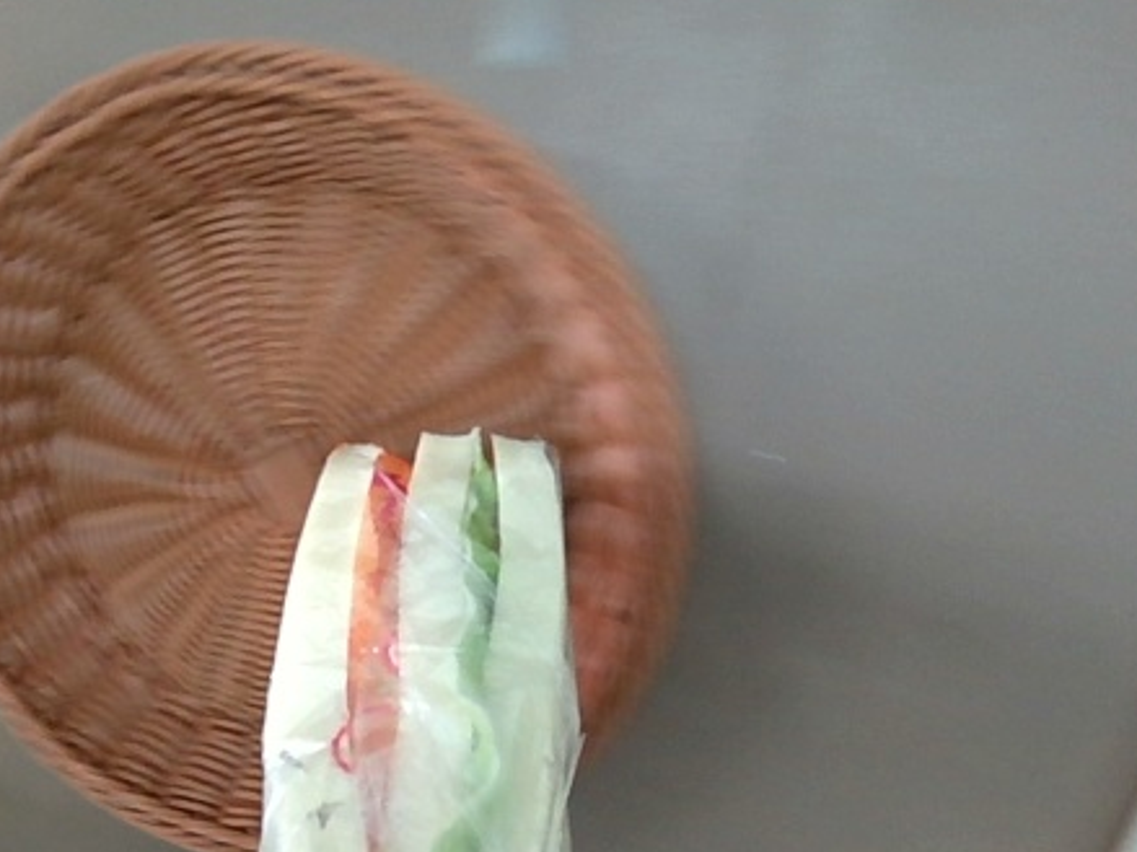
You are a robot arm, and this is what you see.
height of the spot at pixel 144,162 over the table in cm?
3.7
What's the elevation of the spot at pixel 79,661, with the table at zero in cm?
3.1
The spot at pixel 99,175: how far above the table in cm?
4.0
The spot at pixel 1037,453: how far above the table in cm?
0.0
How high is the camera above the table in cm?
38.2
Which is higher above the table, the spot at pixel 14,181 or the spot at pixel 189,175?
spot at pixel 14,181
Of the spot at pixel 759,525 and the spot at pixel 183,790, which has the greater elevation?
spot at pixel 183,790
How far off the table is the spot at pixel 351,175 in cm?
2.2
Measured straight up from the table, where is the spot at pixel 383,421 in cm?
1.5
